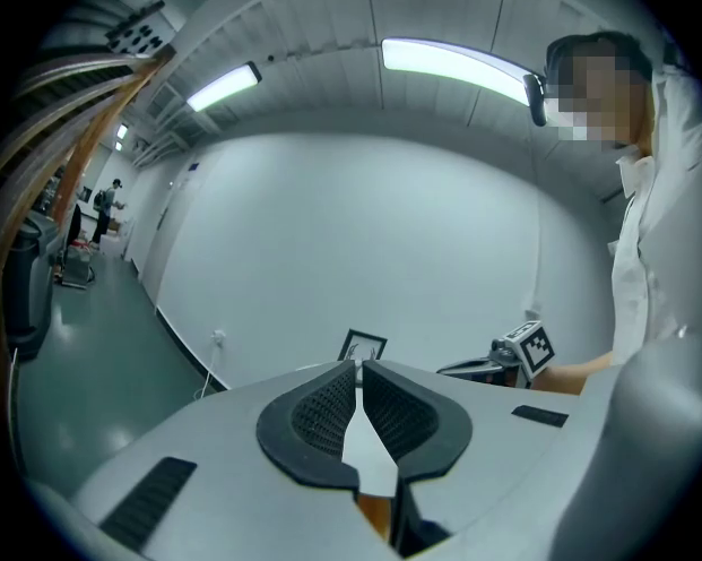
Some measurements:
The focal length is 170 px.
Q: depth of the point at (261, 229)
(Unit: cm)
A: 108.3 cm
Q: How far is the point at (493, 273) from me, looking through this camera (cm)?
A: 74.9 cm
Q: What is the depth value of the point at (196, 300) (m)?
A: 1.138 m
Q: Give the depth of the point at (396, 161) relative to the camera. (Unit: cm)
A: 96.2 cm
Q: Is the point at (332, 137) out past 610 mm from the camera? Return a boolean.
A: True
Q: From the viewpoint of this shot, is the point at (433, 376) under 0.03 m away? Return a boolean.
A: False
